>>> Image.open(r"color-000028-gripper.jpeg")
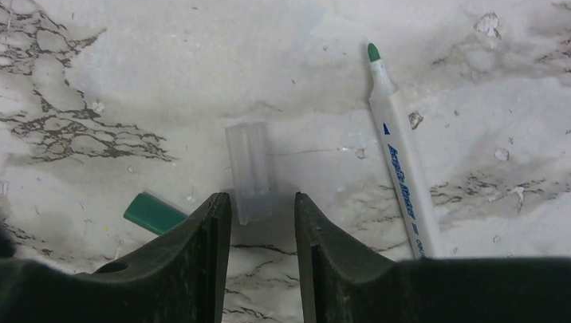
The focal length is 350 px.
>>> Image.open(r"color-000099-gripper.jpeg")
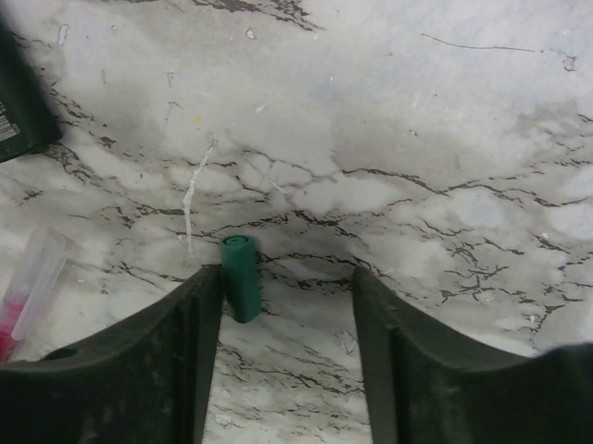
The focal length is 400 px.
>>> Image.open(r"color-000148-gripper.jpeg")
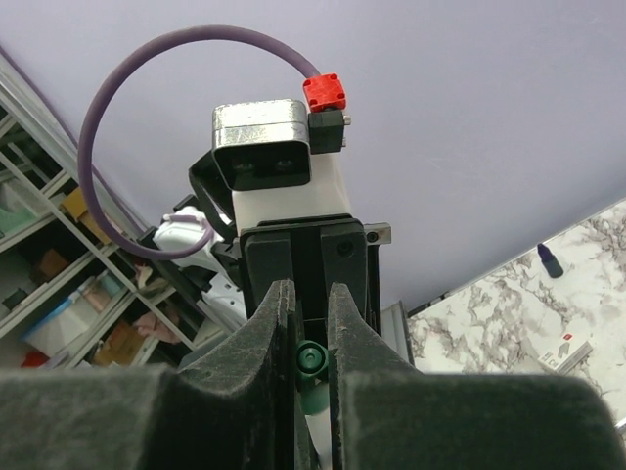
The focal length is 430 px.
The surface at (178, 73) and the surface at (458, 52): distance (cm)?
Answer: 43.7
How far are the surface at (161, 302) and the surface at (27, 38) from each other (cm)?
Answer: 210.3
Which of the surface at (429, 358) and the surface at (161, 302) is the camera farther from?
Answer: surface at (161, 302)
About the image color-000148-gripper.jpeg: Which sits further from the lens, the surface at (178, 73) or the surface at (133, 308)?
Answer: surface at (133, 308)
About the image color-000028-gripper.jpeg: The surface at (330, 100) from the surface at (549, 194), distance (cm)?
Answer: 10.5
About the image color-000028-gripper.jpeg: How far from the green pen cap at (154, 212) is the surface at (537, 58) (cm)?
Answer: 16.8
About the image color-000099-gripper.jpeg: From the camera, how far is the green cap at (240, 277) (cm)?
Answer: 14.6
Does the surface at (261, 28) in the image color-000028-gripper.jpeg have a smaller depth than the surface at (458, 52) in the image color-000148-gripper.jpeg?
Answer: Yes.
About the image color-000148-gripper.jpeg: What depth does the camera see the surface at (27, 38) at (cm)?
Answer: 67.0
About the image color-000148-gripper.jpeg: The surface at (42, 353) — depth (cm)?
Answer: 223.9
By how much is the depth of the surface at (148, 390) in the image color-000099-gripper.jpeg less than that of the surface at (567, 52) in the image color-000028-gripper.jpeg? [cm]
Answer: 6.0
